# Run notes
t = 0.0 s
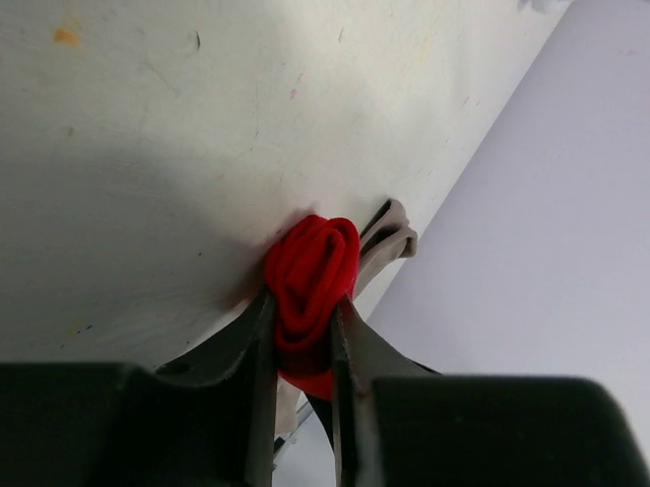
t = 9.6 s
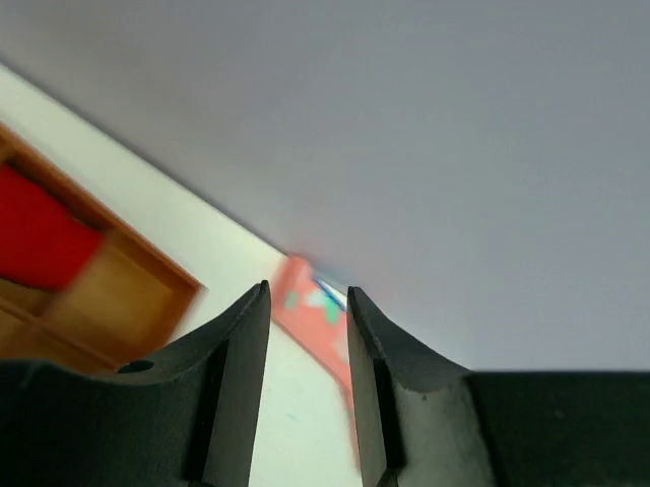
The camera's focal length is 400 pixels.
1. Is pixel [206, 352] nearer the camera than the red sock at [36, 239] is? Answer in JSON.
{"answer": true}
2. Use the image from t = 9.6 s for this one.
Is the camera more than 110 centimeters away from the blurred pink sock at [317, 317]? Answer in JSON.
{"answer": false}
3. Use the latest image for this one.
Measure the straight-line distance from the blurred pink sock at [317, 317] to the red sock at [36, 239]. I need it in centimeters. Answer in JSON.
{"answer_cm": 32.6}
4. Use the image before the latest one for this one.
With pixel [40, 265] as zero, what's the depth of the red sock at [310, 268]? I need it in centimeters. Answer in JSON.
{"answer_cm": 7.0}
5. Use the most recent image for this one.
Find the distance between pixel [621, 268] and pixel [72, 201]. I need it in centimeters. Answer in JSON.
{"answer_cm": 44.8}
